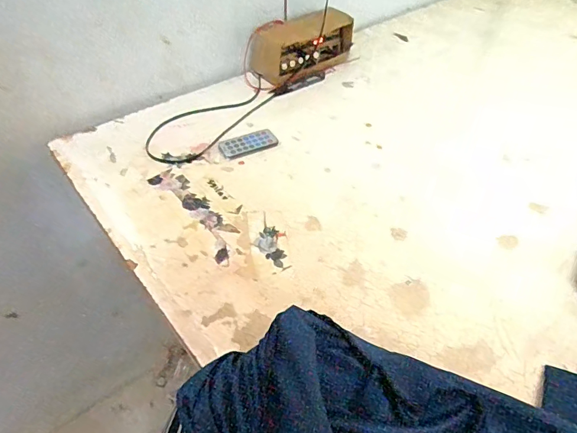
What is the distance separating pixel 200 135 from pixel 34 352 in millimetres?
672

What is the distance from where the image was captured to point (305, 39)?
0.770 metres

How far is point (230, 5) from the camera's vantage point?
0.695m

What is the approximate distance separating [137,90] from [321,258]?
16.36 inches

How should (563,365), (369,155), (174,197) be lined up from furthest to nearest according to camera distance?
(369,155) → (174,197) → (563,365)

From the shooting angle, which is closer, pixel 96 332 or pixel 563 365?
pixel 563 365

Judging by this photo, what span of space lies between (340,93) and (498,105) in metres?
0.269

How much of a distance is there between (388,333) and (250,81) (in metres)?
0.510

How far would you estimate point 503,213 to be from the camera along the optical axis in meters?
0.554

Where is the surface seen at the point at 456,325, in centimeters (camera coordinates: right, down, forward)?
(17.3, 11.2, 44.0)

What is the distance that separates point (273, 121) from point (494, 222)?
13.78 inches

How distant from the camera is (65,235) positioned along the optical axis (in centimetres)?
81.0

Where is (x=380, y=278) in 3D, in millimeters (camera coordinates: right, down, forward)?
(102, 69, 476)

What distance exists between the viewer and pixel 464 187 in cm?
59.4

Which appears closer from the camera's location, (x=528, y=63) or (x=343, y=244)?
(x=343, y=244)

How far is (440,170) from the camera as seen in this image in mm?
623

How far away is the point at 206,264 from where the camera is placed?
1.602ft

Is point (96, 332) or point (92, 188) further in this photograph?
point (96, 332)

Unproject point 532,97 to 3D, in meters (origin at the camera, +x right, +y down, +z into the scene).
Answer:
(0.422, -0.206, 0.751)

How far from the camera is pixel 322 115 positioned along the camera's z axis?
69.0cm

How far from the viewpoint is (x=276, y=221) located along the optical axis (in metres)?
0.535

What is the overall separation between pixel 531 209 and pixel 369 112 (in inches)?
11.16

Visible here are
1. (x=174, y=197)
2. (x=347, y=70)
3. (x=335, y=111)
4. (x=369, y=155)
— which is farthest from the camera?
(x=347, y=70)
